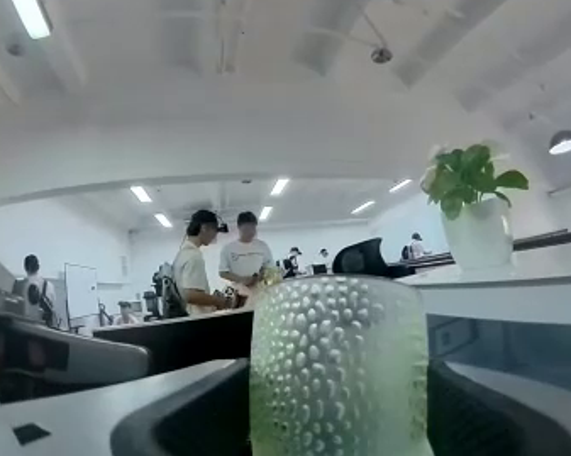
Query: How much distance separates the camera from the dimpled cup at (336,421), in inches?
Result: around 2.4 inches
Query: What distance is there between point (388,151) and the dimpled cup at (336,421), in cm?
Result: around 347.7 centimetres
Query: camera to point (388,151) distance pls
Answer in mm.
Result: around 3094 millimetres
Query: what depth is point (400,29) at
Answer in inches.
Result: around 91.1 inches
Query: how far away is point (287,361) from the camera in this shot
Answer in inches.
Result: around 2.9 inches
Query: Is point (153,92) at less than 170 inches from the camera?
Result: yes
